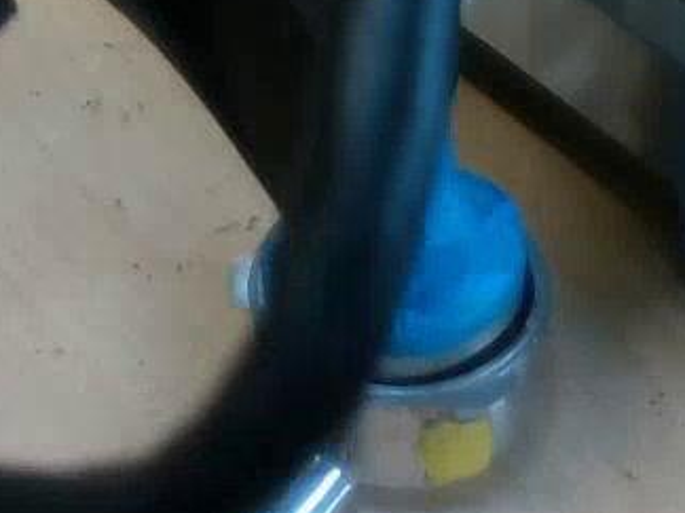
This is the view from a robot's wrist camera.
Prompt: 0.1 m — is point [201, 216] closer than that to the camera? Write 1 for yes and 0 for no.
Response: 0

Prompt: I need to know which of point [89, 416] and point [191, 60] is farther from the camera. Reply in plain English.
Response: The farther one is point [89, 416].

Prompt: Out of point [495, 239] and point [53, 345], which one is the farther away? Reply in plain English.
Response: I'd go with point [53, 345].

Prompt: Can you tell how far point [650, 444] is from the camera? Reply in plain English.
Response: Close to 0.270 m.

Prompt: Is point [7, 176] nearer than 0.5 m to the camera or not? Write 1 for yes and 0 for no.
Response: 1

